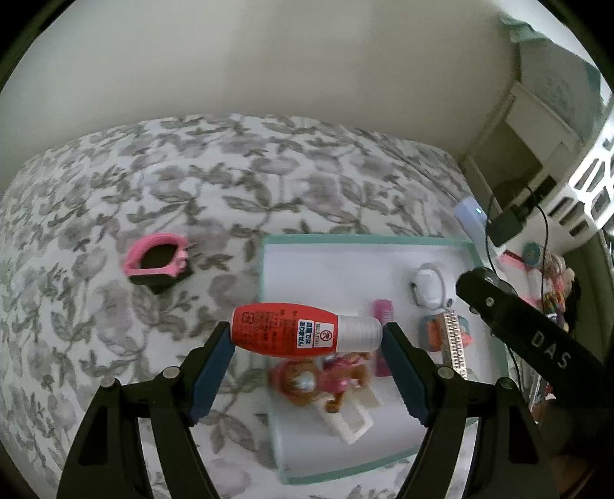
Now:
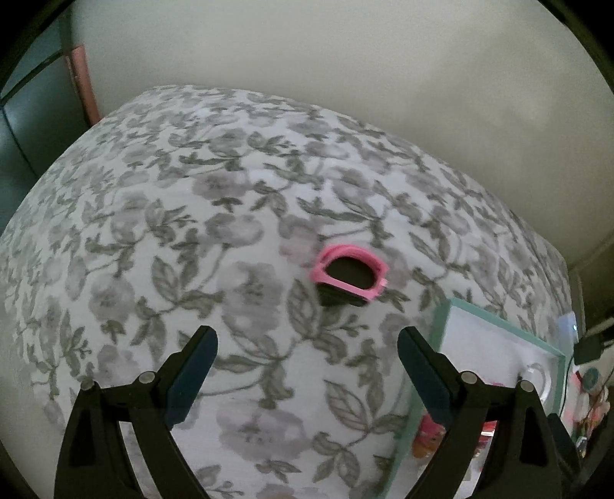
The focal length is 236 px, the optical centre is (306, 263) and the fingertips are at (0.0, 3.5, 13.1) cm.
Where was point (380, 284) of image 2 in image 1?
[177, 257]
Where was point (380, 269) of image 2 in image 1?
[177, 244]
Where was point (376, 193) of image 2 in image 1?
[188, 177]
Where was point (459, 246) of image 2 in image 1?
[280, 186]
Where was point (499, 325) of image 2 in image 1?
[353, 241]
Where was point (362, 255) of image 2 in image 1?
[160, 240]
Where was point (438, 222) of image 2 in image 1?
[254, 173]
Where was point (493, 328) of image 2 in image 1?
[345, 247]
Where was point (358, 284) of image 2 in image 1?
[159, 265]
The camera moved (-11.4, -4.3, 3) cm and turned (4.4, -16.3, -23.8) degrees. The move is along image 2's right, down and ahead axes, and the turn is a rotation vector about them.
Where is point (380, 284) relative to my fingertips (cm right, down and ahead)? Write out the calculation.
Match in image 1: (177, 257)
Lens distortion: too large to triangulate
Estimated depth ~ 19.2 cm
Right of the camera ~ 6.3 cm
Down from the camera ~ 1.8 cm
From the fingertips = (right, down, depth) - fingertips = (6.3, 1.8, 19.2) - (0.0, 3.5, 13.1) = (6.3, -1.7, 6.1) cm
If I closed now, would that point be between the fingertips? no
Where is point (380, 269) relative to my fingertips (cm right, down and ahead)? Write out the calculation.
Match in image 1: (177, 244)
Lens distortion: too large to triangulate
Estimated depth ~ 20.2 cm
Right of the camera ~ 6.6 cm
Down from the camera ~ 0.5 cm
From the fingertips = (right, down, depth) - fingertips = (6.6, 0.5, 20.2) - (0.0, 3.5, 13.1) = (6.6, -3.0, 7.1) cm
If I closed now, would that point be between the fingertips? no
